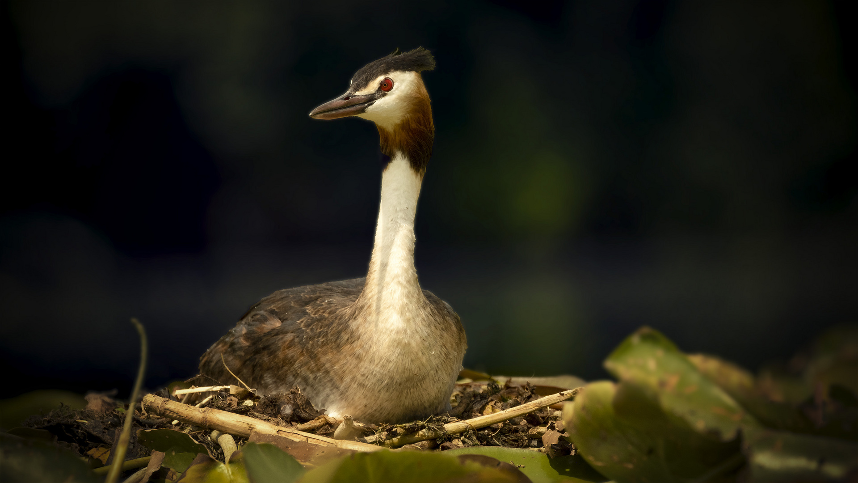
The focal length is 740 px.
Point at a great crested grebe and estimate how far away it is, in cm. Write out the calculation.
Location: (370, 313)
Edges: (334, 416), (418, 47)
Apparent span = sqrt((418 - 334)**2 + (416 - 47)**2) = 378 px
Actual span ~ 33.6 cm
Depth = focal length * actual span / apparent span = 740 * 33.6 / 378 = 65.8 cm
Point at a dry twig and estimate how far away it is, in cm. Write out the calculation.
Location: (239, 424)
Edges: (143, 403), (384, 448)
Apparent span = sqrt((384 - 143)**2 + (448 - 403)**2) = 245 px
Actual span ~ 18.0 cm
Depth = focal length * actual span / apparent span = 740 * 18.0 / 245 = 54.4 cm
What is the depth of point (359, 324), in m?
0.63
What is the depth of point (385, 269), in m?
0.65
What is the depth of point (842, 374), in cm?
33.5
